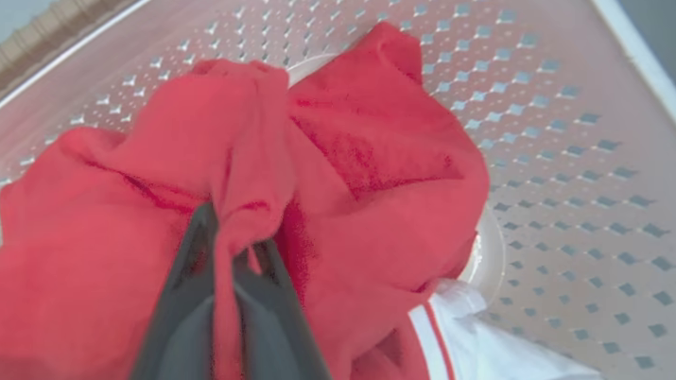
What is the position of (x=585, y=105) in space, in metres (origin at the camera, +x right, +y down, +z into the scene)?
(0.092, -0.032, 0.195)

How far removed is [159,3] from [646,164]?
181 mm

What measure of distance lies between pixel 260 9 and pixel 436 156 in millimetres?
96

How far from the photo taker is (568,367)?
216mm

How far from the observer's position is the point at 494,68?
0.217 meters

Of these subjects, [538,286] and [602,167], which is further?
[538,286]

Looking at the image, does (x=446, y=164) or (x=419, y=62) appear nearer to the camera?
(x=446, y=164)

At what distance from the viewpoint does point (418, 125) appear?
0.220m

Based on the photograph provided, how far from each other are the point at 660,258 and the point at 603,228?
24mm

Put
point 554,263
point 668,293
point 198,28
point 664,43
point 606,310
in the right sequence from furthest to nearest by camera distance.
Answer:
point 664,43 → point 554,263 → point 606,310 → point 668,293 → point 198,28

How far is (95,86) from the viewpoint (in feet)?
0.474

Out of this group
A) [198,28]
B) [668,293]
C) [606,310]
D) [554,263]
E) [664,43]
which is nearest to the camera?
[198,28]

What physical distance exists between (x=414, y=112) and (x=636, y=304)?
120 millimetres

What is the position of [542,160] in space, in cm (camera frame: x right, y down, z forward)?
(9.1, -1.4, 23.2)

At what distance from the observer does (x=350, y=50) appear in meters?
0.230

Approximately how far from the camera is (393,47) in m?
0.226

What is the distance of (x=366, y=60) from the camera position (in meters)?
0.221

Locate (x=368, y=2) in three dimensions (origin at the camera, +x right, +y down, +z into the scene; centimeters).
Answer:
(1.3, -8.2, 20.6)

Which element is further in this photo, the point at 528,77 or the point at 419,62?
the point at 419,62

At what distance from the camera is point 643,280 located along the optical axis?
0.212 m

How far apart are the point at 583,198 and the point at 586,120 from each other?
4.1 cm

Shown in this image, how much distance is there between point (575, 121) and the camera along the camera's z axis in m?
0.204

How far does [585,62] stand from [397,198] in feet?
0.266
